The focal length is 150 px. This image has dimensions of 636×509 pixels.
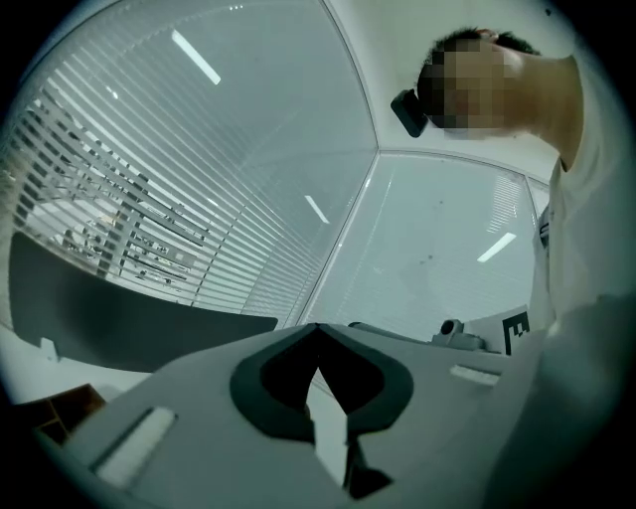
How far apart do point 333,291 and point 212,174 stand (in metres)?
0.715

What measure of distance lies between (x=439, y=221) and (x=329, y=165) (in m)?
0.640

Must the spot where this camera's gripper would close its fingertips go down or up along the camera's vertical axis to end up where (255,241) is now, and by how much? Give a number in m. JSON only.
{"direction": "up", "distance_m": 0.086}

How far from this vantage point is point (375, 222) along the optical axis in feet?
2.724

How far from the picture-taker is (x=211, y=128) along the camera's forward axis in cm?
24.9

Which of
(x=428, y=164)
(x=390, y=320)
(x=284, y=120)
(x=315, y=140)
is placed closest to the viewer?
(x=284, y=120)

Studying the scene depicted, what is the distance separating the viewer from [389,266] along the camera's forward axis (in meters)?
0.709

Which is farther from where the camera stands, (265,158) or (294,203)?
(294,203)

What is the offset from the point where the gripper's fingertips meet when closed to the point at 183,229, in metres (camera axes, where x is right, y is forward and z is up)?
(-0.323, 0.170, 0.105)

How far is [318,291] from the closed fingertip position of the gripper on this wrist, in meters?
0.719

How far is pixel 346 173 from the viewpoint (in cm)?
75.6

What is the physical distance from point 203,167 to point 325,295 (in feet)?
2.435

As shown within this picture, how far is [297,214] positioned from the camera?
22.43 inches

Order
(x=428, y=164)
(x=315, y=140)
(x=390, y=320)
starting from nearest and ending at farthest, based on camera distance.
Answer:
(x=315, y=140) → (x=390, y=320) → (x=428, y=164)

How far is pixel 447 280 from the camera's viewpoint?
0.562 m

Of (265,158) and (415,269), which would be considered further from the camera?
(415,269)

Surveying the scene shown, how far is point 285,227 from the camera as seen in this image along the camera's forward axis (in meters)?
0.542

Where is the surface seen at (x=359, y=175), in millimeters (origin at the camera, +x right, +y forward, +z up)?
(257, 869, 479)

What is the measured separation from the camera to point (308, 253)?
692 millimetres

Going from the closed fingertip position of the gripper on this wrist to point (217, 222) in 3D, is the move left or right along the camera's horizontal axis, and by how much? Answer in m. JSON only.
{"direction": "left", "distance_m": 0.271}

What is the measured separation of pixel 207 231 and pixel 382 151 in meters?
1.257

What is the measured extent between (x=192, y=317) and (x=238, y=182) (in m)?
0.371

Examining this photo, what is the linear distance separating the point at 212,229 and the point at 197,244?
5.4 cm

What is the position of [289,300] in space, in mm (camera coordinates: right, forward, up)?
(-134, 678, -232)

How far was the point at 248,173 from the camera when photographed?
372 millimetres

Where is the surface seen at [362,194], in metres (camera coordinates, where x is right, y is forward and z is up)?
(0.288, 0.931, 0.376)

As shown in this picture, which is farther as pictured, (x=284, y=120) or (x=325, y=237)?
(x=325, y=237)
